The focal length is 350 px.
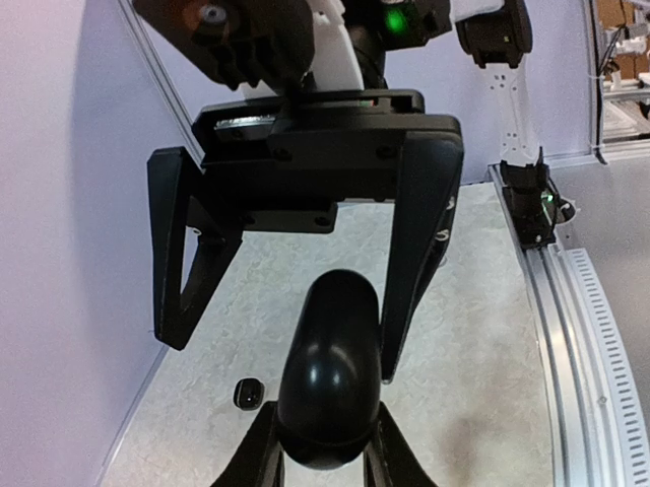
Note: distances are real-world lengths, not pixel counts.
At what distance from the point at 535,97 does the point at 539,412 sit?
65.5 cm

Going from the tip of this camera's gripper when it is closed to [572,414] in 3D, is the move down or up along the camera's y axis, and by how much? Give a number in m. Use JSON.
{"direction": "down", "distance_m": 0.163}

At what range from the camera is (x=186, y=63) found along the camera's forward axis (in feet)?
2.520

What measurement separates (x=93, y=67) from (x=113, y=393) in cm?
70.7

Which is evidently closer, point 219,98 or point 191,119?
point 219,98

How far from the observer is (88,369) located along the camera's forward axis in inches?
20.67

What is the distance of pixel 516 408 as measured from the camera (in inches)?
13.87

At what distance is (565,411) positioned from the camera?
31.7cm

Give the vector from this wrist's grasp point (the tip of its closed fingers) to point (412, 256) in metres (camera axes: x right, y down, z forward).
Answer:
(0.026, -0.048, 0.007)

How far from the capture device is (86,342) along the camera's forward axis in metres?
0.535

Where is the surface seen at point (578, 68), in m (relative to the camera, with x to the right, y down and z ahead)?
(0.571, -0.380, 0.559)

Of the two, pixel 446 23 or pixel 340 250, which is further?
pixel 340 250

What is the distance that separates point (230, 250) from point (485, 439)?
0.382 metres

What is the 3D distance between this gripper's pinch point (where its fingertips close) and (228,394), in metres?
0.519

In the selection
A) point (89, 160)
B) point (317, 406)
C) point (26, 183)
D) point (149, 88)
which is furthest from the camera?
point (149, 88)

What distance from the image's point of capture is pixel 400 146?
0.115 meters

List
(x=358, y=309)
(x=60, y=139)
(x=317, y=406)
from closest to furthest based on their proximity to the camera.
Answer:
1. (x=317, y=406)
2. (x=358, y=309)
3. (x=60, y=139)

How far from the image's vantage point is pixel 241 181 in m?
0.160

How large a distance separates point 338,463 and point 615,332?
50.9cm

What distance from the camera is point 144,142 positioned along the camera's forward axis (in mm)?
744

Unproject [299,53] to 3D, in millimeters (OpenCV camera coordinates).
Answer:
(-7, -54, 91)

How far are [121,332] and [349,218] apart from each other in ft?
1.891

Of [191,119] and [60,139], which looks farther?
[191,119]

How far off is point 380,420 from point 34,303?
638mm

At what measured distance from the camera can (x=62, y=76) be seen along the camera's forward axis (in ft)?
1.716

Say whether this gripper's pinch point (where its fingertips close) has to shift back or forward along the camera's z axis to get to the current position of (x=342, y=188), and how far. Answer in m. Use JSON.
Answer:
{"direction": "forward", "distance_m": 0.064}

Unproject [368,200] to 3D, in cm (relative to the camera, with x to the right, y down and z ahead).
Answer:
(2.2, -1.8, 16.4)
